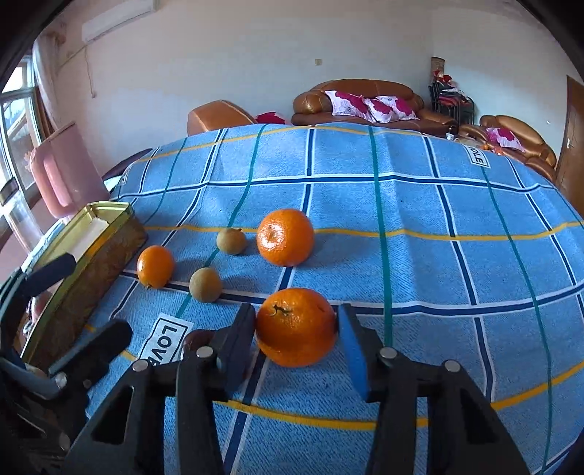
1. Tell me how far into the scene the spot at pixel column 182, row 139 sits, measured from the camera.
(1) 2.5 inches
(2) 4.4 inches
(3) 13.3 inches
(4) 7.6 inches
3
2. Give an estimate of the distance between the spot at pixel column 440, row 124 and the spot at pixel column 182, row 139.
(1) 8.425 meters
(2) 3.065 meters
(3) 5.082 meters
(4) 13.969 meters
2
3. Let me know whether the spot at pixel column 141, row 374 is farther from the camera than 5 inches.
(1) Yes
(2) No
2
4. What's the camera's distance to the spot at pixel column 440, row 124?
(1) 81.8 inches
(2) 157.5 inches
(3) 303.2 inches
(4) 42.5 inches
1
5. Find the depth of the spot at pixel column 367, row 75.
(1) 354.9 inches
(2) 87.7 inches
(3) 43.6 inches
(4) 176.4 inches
2
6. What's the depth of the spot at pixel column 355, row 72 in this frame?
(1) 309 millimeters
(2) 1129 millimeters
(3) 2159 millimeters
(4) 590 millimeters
3
